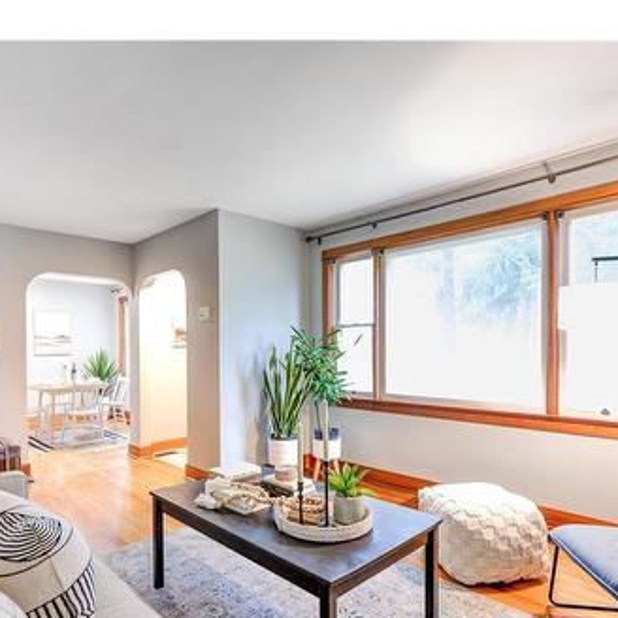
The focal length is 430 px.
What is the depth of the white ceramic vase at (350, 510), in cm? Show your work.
Endpoints: (333, 510), (367, 510)
Actual size ≈ 13.0 cm
Apparent size = 367 − 333 = 34 px
Depth = focal length × actual size / apparent size = 430 × 13.0 / 34 = 164.4 cm
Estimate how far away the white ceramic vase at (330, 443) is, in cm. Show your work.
Endpoints: (331, 427), (331, 461)
Actual size ≈ 22.4 cm
Apparent size = 461 − 427 = 34 px
Depth = focal length × actual size / apparent size = 430 × 22.4 / 34 = 283.3 cm
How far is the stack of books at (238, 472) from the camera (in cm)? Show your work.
Endpoints: (208, 470), (261, 470)
Actual size ≈ 29.7 cm
Apparent size = 261 − 208 = 53 px
Depth = focal length × actual size / apparent size = 430 × 29.7 / 53 = 241.0 cm
